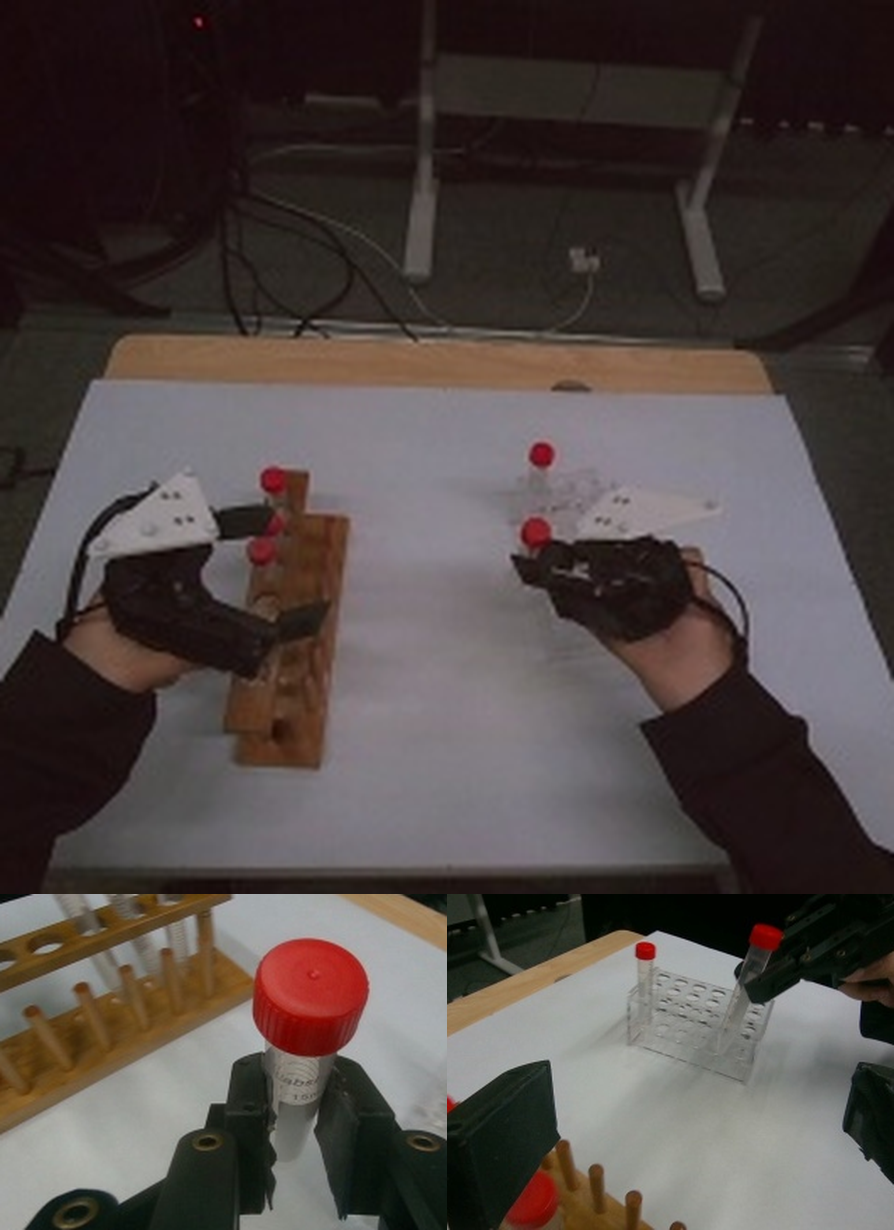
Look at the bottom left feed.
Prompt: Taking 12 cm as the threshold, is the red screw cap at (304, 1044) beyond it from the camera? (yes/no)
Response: no

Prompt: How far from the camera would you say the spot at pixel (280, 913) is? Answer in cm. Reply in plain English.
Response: About 40.8 cm from the camera.

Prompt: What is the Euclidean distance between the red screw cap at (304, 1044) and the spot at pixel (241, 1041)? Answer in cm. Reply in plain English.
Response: It's about 24.2 cm.

